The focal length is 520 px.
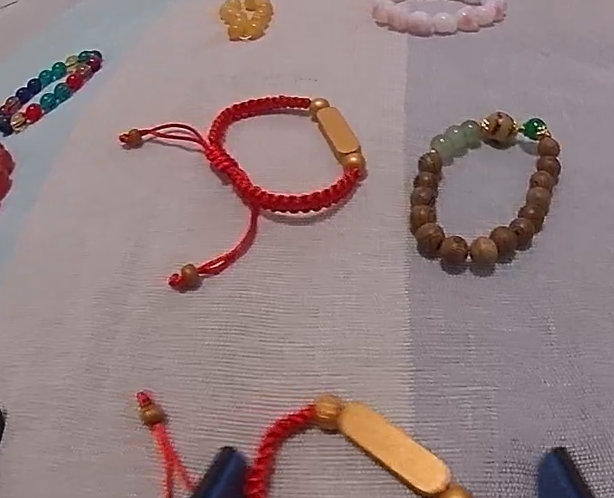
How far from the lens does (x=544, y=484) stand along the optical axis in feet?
0.305

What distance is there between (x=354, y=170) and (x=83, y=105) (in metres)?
0.159

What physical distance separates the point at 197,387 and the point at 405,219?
0.078 meters

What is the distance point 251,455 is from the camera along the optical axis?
0.377ft

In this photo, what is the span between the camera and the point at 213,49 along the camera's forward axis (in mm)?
255

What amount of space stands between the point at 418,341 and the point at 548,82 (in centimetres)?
14.1

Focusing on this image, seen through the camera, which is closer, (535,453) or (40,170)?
(535,453)

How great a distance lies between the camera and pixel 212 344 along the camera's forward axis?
13.7 centimetres

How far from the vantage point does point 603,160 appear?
6.41 inches

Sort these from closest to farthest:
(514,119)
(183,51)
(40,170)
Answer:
(514,119) → (40,170) → (183,51)

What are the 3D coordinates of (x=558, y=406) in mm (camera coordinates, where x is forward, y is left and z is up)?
(110, -60, -37)

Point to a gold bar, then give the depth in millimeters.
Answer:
[394, 450], 107 millimeters

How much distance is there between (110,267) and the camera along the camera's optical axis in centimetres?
16.2

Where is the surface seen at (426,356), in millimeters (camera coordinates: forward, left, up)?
(125, -30, -27)

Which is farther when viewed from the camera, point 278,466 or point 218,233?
point 218,233

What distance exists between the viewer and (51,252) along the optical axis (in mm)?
174

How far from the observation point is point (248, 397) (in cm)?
12.5

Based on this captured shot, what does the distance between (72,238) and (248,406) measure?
0.322ft

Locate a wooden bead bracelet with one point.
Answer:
(474, 249)
